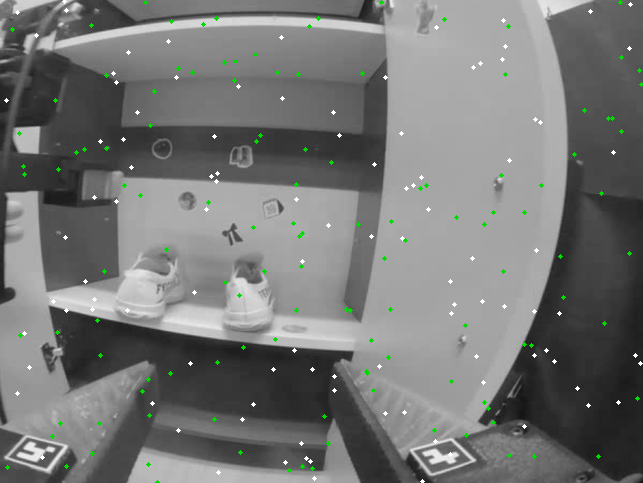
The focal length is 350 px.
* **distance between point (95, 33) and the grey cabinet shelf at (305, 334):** 57 cm
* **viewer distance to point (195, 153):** 61 cm
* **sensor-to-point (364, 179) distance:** 61 cm
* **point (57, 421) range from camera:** 7 cm
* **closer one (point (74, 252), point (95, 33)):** Point (95, 33)
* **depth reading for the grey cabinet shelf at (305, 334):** 43 cm
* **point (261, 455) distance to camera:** 52 cm
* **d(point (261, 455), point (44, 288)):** 51 cm
